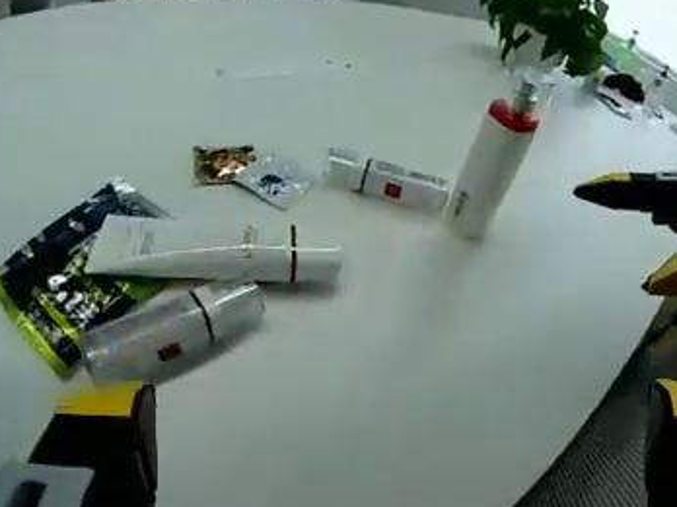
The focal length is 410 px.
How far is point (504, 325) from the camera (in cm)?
31.7
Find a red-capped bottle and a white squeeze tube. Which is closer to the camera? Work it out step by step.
Red-capped bottle: pixel (510, 123), depth: about 32.5 cm
White squeeze tube: pixel (133, 245), depth: about 24.8 cm
Depths: 24.8 < 32.5
Answer: white squeeze tube
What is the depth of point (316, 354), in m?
0.251
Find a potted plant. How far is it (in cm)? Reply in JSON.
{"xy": [549, 10], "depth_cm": 89.3}
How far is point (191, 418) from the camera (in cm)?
18.9
